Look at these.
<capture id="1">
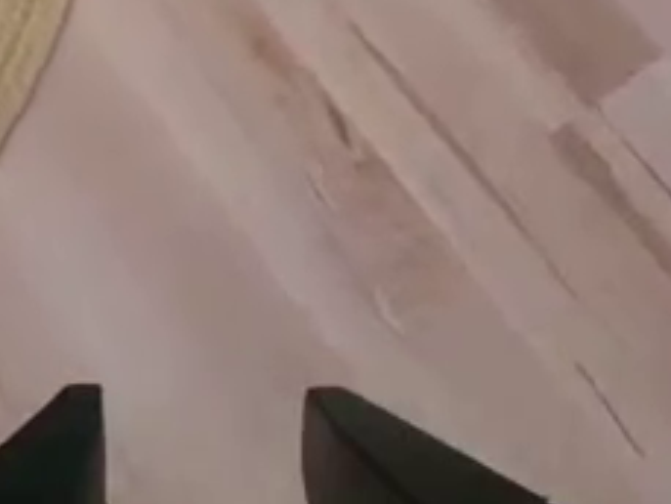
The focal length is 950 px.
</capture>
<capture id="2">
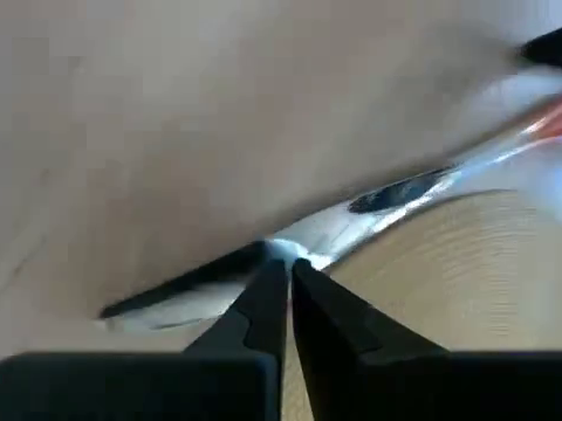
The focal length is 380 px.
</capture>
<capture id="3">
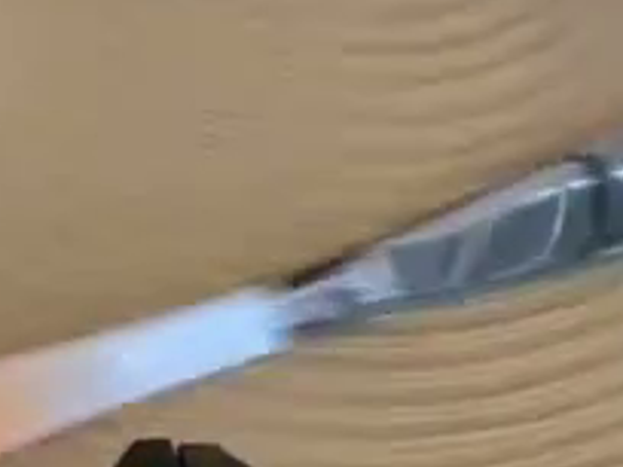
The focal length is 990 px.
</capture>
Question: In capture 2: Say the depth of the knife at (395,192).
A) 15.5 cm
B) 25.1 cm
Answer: A

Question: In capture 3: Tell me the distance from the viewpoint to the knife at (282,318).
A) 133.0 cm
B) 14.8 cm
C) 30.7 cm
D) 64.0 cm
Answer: B

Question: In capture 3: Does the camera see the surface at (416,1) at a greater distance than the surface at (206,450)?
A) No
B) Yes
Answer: B

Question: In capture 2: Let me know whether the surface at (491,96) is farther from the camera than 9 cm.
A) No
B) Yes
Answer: B

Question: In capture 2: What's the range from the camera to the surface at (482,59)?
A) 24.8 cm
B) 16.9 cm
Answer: B

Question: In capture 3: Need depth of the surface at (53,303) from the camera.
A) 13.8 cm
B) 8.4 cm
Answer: A

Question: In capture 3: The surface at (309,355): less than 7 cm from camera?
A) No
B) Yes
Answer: A

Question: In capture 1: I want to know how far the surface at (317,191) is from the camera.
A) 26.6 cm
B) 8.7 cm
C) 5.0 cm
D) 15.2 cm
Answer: A

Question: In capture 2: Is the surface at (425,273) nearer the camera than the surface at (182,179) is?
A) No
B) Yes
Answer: A

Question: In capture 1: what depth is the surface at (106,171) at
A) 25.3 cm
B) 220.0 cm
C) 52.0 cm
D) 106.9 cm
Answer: A

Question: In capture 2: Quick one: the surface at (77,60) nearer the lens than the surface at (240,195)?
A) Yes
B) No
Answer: A

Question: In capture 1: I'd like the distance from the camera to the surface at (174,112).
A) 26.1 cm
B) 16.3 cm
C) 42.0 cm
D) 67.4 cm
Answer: A

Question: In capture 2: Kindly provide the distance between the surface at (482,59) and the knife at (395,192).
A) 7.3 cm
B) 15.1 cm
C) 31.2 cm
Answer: A

